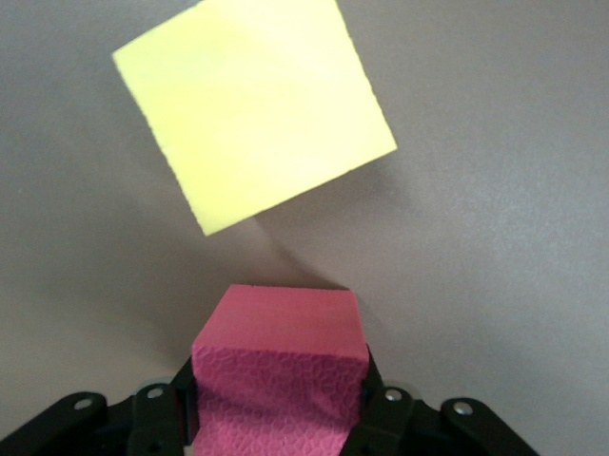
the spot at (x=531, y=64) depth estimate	15 centimeters
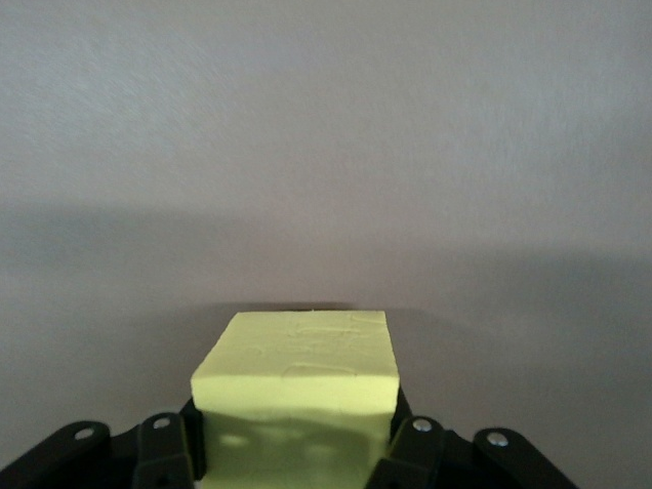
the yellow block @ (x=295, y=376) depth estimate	12 centimeters
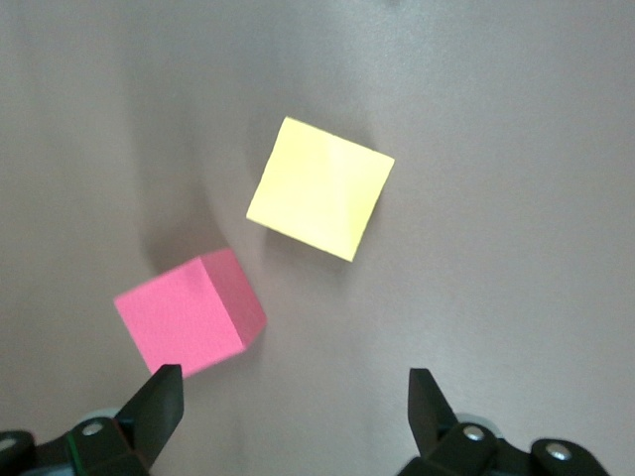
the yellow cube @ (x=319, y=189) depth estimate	21 centimeters
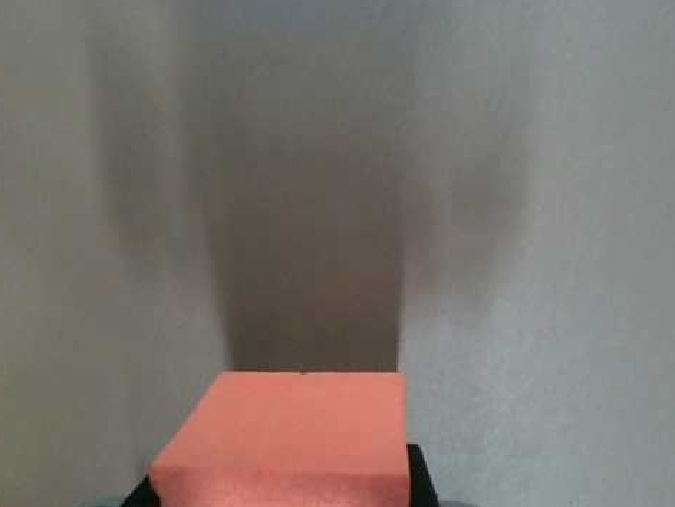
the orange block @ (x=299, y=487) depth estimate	12 centimeters
